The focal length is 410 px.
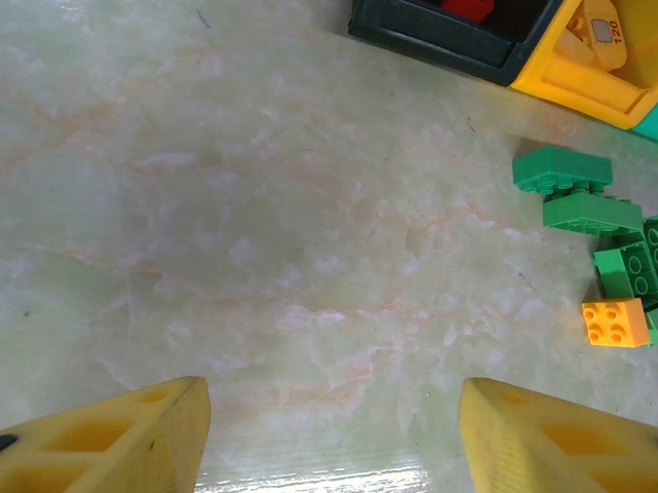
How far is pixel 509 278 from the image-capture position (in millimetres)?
284

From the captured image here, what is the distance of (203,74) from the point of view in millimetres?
228

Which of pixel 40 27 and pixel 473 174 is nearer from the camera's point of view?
pixel 40 27

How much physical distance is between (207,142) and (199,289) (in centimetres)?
8.1

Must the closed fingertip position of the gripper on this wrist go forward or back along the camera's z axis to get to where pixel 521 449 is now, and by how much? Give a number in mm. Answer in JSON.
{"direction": "back", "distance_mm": 31}

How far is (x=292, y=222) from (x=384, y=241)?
0.060 meters

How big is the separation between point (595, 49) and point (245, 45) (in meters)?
0.260

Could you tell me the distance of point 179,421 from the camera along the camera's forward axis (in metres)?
0.078

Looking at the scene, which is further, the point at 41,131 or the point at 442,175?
the point at 442,175

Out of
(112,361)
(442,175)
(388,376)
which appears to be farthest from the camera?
(442,175)

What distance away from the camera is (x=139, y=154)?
0.688ft

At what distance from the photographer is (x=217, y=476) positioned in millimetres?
199

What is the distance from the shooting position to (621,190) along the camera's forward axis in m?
0.342

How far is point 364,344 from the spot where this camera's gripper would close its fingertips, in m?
0.146

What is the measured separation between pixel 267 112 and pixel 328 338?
0.137 metres

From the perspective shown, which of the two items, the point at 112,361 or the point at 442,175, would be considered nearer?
the point at 112,361

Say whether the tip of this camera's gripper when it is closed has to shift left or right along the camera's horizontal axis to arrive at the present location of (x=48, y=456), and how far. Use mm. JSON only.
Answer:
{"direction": "left", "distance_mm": 42}

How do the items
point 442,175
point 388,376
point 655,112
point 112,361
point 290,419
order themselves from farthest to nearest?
point 655,112, point 442,175, point 388,376, point 290,419, point 112,361

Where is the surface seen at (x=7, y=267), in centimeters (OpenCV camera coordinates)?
(-14.7, 1.0, 18.2)

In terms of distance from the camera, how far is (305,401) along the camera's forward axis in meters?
0.221

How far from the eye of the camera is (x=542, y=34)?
0.829ft

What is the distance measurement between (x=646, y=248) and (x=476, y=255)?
0.144 metres

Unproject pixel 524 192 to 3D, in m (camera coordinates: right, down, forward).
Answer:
(0.147, -0.040, 0.302)

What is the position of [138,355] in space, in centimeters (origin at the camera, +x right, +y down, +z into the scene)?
(-9.3, 5.3, 19.5)

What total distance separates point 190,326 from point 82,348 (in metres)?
0.049

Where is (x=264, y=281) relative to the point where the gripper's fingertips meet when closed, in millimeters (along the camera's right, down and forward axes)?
(-36, -10, 127)

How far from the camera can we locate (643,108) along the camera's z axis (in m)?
0.300
